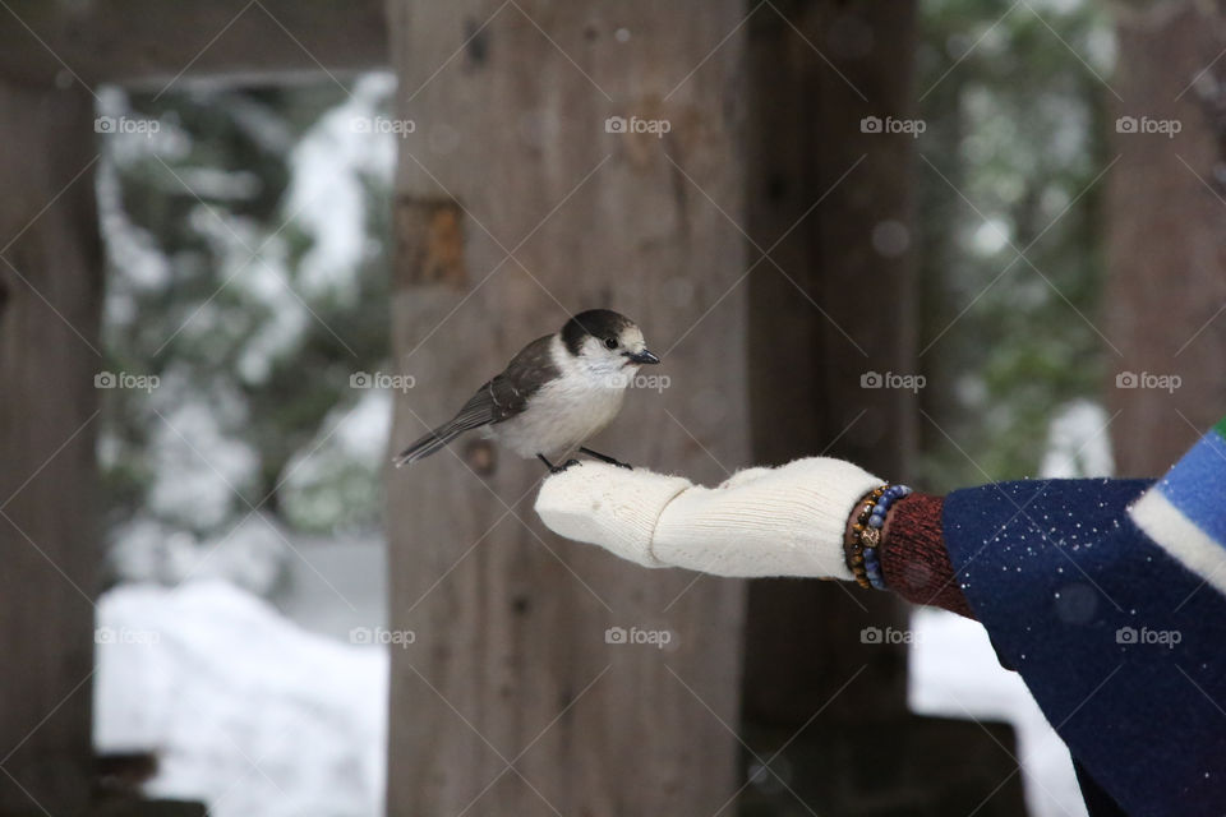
What's the biggest dimension of the beaded bracelet at pixel (x=871, y=535)?
a) 0.08 m
b) 0.04 m
c) 0.02 m
d) 0.17 m
a
